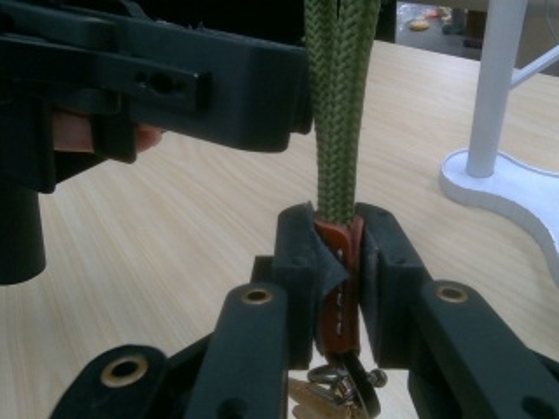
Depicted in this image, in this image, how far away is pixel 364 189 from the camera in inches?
12.51

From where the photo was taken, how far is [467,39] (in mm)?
2197

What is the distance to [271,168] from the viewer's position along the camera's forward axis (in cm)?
36.7

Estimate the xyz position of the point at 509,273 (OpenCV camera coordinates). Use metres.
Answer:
(0.144, 0.040, 0.230)

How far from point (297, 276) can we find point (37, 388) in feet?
0.793

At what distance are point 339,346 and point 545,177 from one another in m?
0.261

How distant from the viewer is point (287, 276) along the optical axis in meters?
0.075

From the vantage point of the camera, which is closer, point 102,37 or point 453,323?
point 453,323

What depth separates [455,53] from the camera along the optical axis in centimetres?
209.3

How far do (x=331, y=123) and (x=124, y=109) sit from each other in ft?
0.168

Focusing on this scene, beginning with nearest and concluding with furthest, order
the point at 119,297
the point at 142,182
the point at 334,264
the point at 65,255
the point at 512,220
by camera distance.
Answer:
the point at 334,264 < the point at 512,220 < the point at 119,297 < the point at 65,255 < the point at 142,182

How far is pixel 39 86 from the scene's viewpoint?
3.62 inches

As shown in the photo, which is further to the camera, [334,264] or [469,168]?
[469,168]

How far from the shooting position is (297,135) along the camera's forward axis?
0.405 meters

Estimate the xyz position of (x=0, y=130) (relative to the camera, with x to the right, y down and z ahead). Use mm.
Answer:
(-77, -22, 108)

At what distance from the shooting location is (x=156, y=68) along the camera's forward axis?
0.085 metres

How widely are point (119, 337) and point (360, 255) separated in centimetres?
21.8
